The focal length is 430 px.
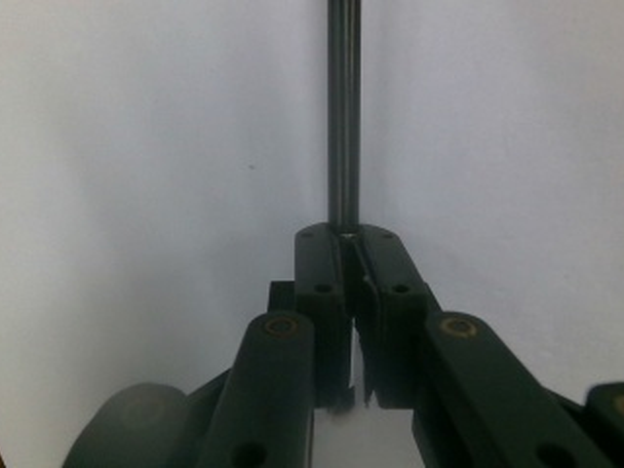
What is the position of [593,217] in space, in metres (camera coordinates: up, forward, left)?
(0.004, 0.110, -0.073)

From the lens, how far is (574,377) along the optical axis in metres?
0.114

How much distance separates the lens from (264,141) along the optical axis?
0.373ft

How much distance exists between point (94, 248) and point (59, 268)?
0.041 feet

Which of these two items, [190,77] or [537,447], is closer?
[537,447]

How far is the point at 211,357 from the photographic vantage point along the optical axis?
0.121 meters

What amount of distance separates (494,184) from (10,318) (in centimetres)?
14.3

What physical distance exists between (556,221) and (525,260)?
0.013 m

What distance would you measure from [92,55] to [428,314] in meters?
0.110

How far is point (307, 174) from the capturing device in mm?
113

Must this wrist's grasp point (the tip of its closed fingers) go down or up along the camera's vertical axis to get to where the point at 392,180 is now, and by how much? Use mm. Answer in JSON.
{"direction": "up", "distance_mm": 20}

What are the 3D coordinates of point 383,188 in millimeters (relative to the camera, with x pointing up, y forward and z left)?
(12, 112, -19)

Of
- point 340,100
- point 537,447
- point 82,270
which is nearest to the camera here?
point 537,447

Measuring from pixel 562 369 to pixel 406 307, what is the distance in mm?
71

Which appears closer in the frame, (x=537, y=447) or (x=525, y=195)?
(x=537, y=447)

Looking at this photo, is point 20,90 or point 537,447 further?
point 20,90

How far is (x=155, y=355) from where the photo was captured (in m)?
0.122

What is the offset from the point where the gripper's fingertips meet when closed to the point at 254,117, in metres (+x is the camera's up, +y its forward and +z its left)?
(0.037, 0.001, 0.023)

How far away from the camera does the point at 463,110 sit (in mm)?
110

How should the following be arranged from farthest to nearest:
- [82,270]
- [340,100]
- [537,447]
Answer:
1. [82,270]
2. [340,100]
3. [537,447]

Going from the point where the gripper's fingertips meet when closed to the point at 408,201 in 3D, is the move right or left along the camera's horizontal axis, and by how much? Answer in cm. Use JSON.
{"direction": "right", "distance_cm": 1.9}

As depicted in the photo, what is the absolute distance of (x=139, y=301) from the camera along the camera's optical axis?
0.121 m

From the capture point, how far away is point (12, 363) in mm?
125

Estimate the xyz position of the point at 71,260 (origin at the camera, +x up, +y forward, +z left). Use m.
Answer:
(-0.008, 0.121, 0.069)

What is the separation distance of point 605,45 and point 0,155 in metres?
0.164

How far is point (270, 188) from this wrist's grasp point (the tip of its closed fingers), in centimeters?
2.6

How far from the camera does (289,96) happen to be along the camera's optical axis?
0.368 ft
